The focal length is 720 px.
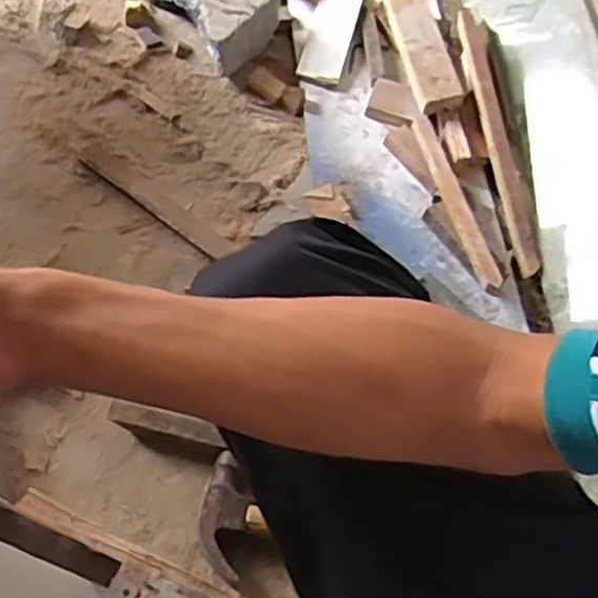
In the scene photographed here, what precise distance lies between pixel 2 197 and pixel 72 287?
1.797 ft

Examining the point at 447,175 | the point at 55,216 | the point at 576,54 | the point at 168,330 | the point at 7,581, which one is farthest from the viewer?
the point at 576,54

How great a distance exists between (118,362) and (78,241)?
0.499 metres

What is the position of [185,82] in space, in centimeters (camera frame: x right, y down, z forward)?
(-15.5, -28.3, 97.8)

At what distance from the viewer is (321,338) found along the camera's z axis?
36.0cm

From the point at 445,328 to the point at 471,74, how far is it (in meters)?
0.687

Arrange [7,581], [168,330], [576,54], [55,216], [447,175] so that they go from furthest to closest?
1. [576,54]
2. [447,175]
3. [55,216]
4. [7,581]
5. [168,330]

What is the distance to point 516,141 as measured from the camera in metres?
0.979

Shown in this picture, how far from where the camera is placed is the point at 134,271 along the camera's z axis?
0.807 m

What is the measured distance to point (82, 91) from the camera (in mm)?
937

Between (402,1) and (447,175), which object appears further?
(402,1)

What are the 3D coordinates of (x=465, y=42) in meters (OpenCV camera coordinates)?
(0.208, -0.328, 1.012)

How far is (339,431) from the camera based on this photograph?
367 mm

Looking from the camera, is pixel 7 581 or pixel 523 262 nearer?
pixel 7 581

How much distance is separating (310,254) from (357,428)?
0.122m

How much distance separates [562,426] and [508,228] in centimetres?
62.7

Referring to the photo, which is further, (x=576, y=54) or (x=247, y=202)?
(x=576, y=54)

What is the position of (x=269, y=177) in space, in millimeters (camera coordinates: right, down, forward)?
(-41, -147, 914)

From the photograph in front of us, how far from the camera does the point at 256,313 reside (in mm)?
369

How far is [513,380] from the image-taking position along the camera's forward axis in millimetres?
351

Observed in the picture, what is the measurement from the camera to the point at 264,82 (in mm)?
988

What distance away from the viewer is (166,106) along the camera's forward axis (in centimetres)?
95.2

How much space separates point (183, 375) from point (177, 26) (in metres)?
0.786
